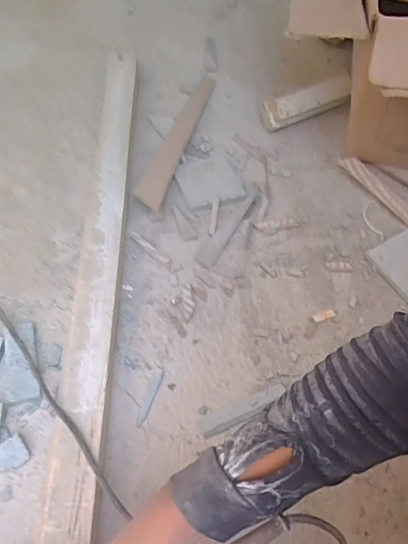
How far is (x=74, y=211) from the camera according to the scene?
68.3cm

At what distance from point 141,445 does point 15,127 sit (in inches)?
23.45

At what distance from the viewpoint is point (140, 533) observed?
11.61 inches

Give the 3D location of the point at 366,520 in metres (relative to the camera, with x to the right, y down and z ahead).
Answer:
(0.175, 0.269, 0.477)

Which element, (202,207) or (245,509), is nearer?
(245,509)

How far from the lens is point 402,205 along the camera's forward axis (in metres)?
0.705

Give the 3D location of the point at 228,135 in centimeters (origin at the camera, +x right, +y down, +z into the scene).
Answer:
(4.4, -24.7, 79.4)

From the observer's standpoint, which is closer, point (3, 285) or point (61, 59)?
point (3, 285)

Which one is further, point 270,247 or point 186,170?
point 186,170

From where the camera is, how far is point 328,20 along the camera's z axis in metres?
0.733

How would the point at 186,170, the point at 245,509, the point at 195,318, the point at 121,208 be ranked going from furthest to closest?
the point at 186,170 → the point at 121,208 → the point at 195,318 → the point at 245,509

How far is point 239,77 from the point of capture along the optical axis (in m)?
0.926

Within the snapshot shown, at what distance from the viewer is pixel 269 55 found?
3.185 feet

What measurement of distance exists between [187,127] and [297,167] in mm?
211

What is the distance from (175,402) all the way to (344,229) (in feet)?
1.261

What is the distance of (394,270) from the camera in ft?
2.150

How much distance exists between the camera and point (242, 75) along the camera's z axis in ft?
3.072

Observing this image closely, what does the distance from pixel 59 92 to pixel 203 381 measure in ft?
2.037

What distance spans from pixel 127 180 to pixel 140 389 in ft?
1.092

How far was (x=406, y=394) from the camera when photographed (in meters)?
0.278

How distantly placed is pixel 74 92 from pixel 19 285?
437mm

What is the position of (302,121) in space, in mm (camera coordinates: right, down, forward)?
(183, -278, 813)

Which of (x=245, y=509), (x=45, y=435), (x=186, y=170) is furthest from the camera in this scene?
(x=186, y=170)
